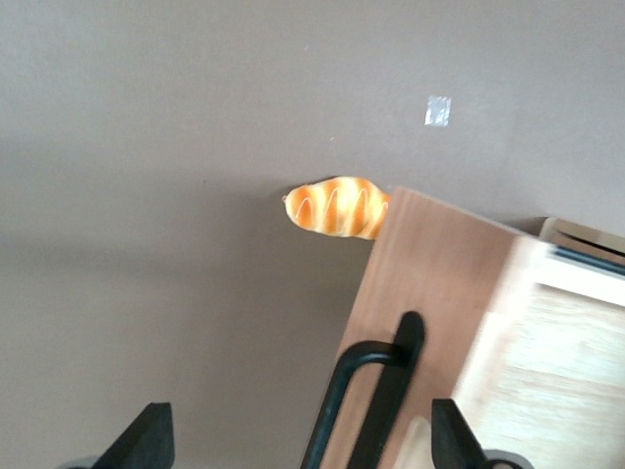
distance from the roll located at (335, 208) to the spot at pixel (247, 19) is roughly 194 mm
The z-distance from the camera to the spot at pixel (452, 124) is 473 mm.
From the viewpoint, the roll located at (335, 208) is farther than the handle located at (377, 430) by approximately 214 mm.
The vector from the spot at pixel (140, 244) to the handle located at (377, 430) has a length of 319 mm.
